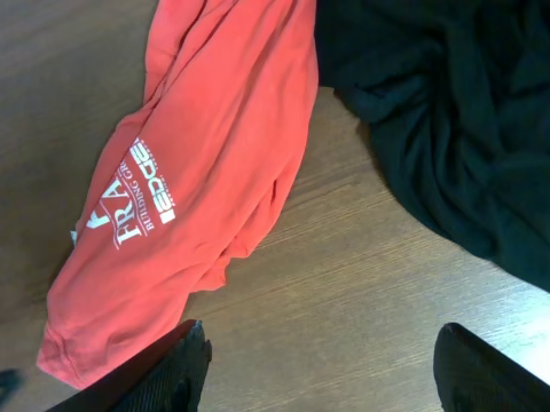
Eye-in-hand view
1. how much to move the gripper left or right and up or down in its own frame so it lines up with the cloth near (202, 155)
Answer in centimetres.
left by 11.7 centimetres and down by 3.5 centimetres
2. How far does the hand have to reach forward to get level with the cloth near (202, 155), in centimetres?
27.9 centimetres
